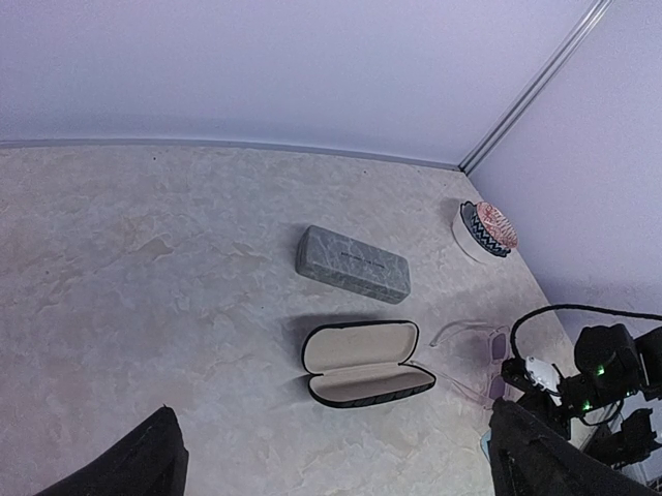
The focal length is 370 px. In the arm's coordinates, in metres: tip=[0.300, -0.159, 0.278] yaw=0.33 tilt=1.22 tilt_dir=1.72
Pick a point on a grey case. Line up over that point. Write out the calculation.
Grey case: pixel (334, 258)
Spot straight below the gripper: (207, 481)
Error right in the picture ≈ 0.115 m
Error up in the picture ≈ 0.280 m
Picture right, in the arm's axes = (cos(yaw), sin(yaw)) = (cos(0.33), sin(0.33)) = (0.946, 0.324)
Picture up, in the arm's axes = (-sin(yaw), cos(yaw)) = (-0.324, 0.946)
Move = error right * picture right + error up * picture up = 0.115 * (0.946, 0.324) + 0.280 * (-0.324, 0.946) = (0.018, 0.302) m
New position = tip + move = (0.300, -0.159) + (0.018, 0.302) = (0.318, 0.143) m
Distance to move = sqrt(0.018^2 + 0.302^2) = 0.303 m
Already lined up (within 0.02 m)? 0.303 >= 0.02, so no
